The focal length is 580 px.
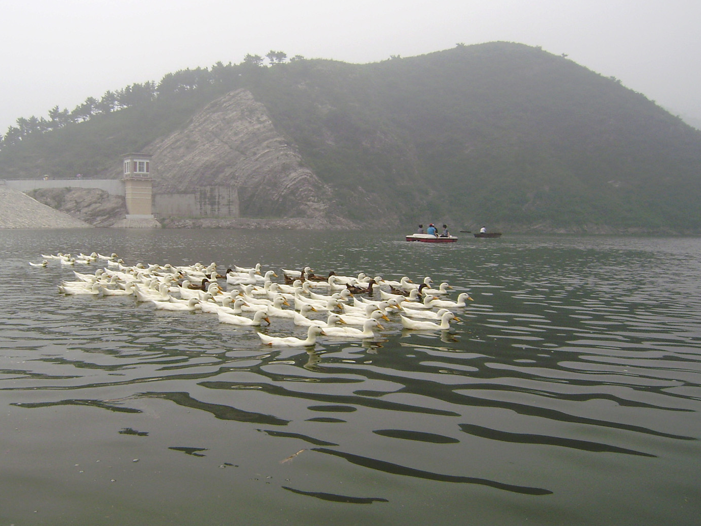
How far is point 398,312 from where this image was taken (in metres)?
17.2

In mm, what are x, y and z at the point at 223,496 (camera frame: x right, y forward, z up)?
(-1379, 6246, -2539)

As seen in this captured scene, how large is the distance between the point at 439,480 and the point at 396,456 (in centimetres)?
75

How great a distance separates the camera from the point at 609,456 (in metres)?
7.57

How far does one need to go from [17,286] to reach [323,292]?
11275mm

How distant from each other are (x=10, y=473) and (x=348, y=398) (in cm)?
487

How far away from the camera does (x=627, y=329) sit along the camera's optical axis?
1604 centimetres

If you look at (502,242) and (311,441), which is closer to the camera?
(311,441)

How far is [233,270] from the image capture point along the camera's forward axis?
28215 millimetres

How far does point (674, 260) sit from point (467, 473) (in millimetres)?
40353

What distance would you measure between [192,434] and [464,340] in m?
8.01

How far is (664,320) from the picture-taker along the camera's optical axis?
17.6m

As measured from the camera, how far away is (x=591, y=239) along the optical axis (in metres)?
73.3

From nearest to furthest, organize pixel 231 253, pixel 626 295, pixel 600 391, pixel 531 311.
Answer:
1. pixel 600 391
2. pixel 531 311
3. pixel 626 295
4. pixel 231 253

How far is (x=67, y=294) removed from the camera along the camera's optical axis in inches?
751

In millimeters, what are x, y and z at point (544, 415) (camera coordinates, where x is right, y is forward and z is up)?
(3009, 8994, -2357)

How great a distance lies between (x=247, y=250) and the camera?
43606 mm

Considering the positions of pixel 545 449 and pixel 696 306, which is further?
pixel 696 306

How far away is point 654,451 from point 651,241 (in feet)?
232

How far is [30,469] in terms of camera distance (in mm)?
6644

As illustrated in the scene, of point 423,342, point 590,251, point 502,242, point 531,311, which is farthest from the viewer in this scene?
point 502,242

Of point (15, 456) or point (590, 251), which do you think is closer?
point (15, 456)

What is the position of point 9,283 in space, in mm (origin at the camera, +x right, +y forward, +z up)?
(-12883, 21580, -783)
